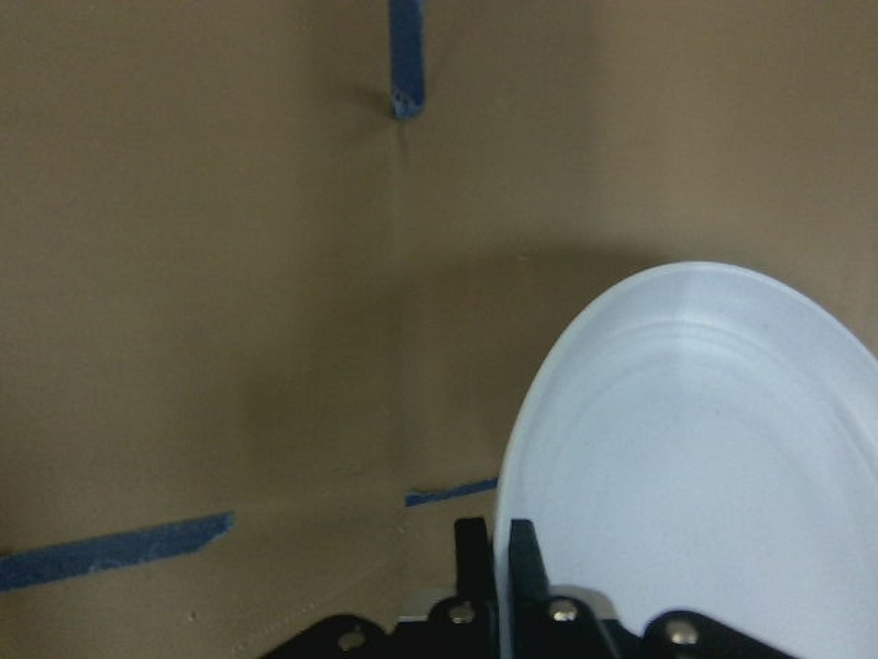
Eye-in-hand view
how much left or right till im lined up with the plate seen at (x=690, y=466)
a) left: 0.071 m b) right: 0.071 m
b
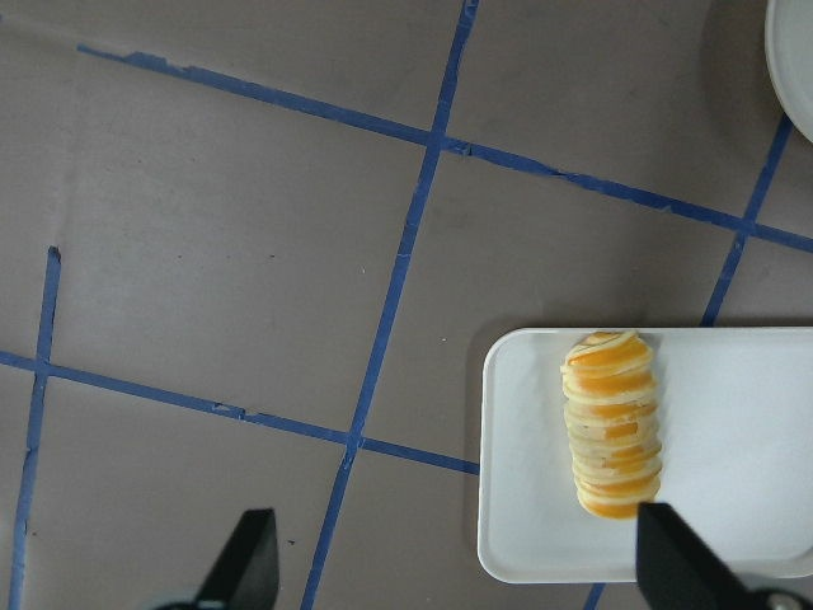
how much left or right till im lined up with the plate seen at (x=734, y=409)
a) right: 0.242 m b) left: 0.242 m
a
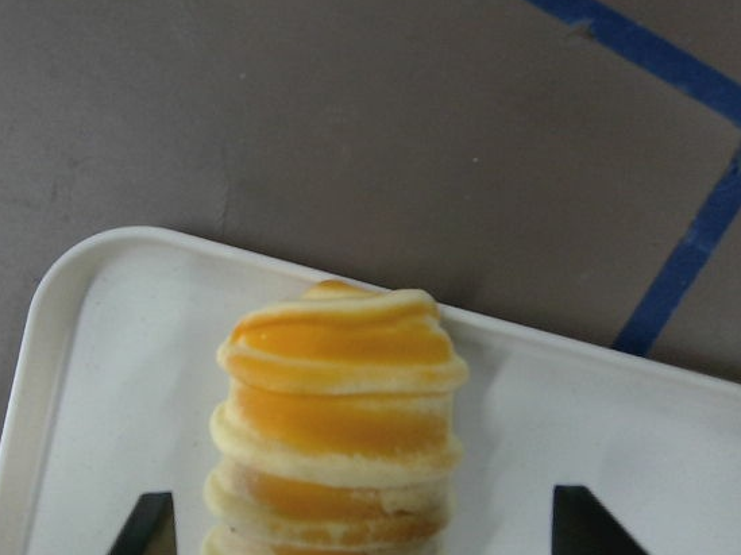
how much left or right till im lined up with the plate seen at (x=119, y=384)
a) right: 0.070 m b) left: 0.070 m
b
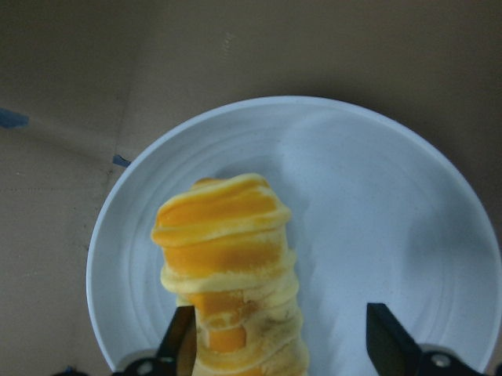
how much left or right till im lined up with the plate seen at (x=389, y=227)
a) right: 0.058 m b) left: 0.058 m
a
